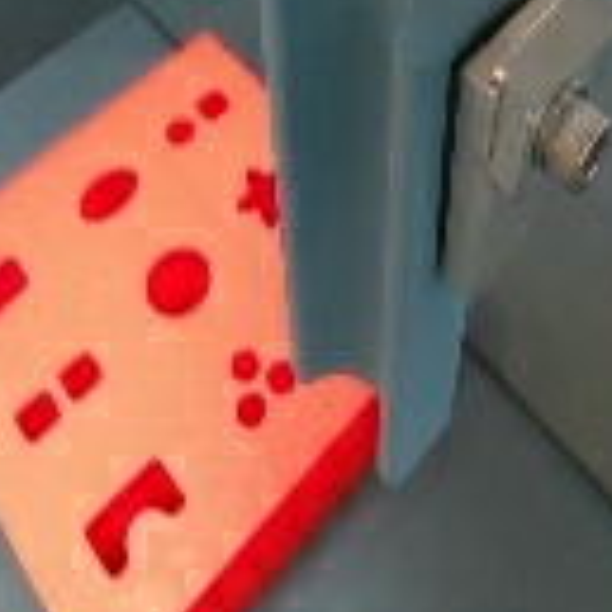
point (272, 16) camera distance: 12.7 cm
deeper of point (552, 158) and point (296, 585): point (296, 585)
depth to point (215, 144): 45.0 cm
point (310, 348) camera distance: 18.2 cm
